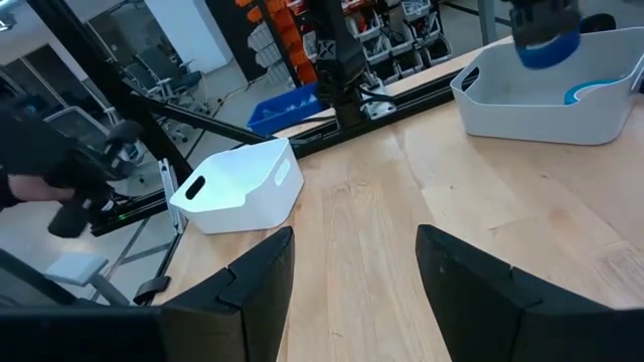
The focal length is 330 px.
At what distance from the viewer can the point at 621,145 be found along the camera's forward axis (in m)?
0.362

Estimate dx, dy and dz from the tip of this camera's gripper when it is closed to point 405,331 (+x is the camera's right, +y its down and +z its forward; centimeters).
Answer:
(6.5, 11.7, 18.9)

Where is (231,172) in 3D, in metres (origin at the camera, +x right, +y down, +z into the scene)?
(-0.170, -0.021, 0.609)

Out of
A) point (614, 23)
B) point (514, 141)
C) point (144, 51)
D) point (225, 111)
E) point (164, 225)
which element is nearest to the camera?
point (514, 141)

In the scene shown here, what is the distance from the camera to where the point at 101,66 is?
1.732ft

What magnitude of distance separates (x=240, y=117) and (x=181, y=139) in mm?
881

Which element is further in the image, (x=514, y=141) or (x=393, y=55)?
(x=393, y=55)

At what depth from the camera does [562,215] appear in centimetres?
32.5

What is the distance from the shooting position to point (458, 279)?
78mm

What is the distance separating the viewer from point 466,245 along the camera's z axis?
8.8 cm

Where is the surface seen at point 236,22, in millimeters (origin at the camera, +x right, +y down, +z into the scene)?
(-1077, -2016, 4060)

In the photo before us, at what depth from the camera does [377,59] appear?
209.4 cm

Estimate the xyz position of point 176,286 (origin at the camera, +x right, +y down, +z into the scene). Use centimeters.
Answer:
(-22.0, 15.4, 48.7)

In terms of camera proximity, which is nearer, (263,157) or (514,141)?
(514,141)

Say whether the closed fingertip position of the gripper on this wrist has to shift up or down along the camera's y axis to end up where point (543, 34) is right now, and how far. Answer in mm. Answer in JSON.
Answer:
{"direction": "up", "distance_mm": 165}

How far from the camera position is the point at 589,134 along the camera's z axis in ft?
1.211

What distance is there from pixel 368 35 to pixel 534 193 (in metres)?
1.920

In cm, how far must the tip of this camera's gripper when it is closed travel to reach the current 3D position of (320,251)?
32.2

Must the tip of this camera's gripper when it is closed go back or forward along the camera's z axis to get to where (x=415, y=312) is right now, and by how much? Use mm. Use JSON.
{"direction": "forward", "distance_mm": 199}

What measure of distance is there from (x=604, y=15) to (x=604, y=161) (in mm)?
324

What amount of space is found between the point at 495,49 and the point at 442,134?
150mm

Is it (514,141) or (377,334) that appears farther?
(514,141)

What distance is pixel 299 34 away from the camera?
2358 mm

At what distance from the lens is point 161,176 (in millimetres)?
628

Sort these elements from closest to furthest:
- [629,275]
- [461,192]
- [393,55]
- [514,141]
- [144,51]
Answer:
[629,275] < [461,192] < [514,141] < [393,55] < [144,51]

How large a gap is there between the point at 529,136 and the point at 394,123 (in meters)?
0.239

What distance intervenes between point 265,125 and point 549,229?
208.3 cm
